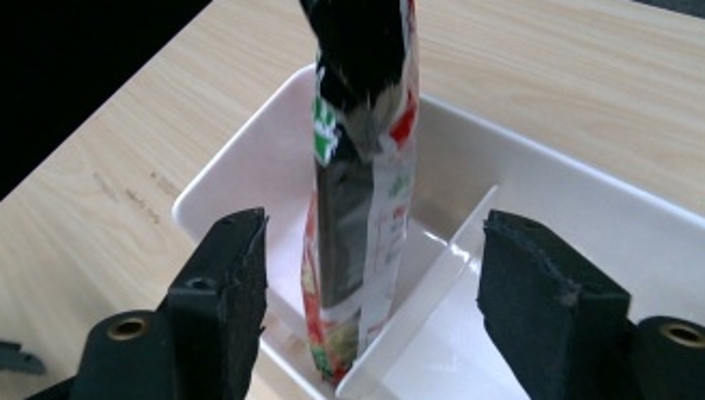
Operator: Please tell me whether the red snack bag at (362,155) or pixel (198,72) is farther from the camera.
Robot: pixel (198,72)
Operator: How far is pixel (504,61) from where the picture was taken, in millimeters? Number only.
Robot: 347
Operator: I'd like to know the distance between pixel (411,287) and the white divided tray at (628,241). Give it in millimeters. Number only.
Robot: 116
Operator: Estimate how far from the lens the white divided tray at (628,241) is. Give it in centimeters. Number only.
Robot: 20.7
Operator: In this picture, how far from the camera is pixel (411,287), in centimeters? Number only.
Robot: 27.9
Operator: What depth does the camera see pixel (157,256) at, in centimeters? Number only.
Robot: 33.5
